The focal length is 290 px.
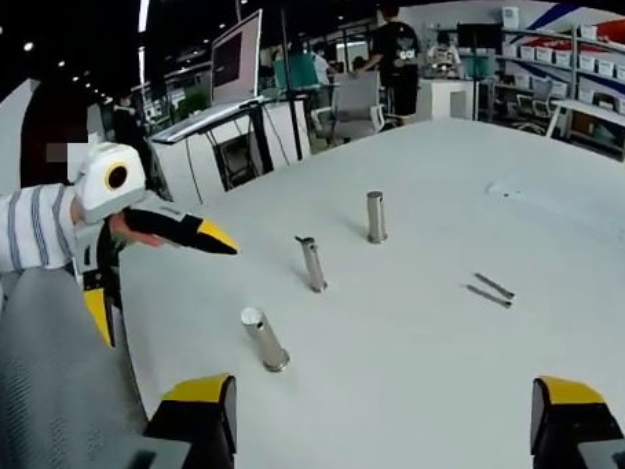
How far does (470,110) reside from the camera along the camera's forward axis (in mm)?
3307

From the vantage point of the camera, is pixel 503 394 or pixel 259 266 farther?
pixel 259 266

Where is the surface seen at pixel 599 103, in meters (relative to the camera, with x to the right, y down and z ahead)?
(4.311, -2.254, 2.517)

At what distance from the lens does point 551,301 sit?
0.217m

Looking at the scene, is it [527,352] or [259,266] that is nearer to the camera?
[527,352]

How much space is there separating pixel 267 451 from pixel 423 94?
3680 millimetres

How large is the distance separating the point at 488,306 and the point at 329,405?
0.581 ft

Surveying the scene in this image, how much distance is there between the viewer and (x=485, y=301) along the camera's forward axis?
0.802 ft

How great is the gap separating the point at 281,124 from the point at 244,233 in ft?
5.954

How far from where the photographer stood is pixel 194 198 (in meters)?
2.061

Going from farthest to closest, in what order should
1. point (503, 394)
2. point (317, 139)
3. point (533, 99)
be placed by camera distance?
1. point (533, 99)
2. point (317, 139)
3. point (503, 394)

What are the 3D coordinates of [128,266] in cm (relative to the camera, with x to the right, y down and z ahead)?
(-34.0, 5.0, 45.3)

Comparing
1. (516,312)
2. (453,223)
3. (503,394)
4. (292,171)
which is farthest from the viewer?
(292,171)

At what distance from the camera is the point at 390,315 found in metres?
0.261

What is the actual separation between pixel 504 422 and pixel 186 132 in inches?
28.15

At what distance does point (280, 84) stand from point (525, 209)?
6.270ft

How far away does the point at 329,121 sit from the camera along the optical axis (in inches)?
97.93

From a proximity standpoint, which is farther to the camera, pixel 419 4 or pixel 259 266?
pixel 419 4

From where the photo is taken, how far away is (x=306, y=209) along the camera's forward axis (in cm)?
48.1

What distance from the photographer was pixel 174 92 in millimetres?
4210

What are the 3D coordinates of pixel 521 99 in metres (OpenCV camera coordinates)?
(3.282, -2.346, 3.519)

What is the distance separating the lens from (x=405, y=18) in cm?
468.9

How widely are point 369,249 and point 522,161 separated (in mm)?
488
